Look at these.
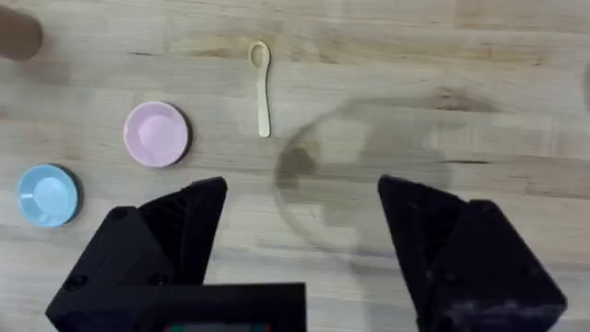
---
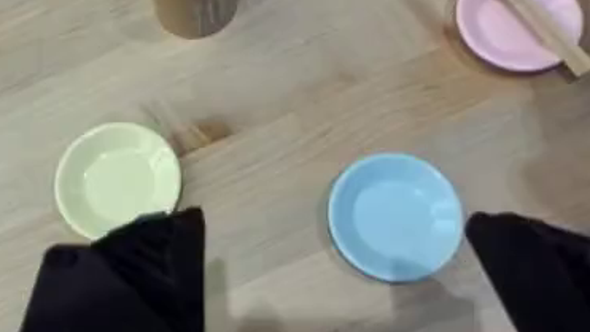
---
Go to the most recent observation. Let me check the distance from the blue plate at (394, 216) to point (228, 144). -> 114 mm.
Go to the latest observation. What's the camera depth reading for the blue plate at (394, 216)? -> 365 mm.
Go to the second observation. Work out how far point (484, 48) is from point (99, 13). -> 260 mm.
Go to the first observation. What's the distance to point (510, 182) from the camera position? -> 388 mm.
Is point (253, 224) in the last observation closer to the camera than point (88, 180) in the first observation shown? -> Yes.
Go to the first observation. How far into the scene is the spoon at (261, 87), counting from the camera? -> 396 mm.
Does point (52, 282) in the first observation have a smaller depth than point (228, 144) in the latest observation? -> No.
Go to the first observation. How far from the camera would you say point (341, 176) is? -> 401 mm.
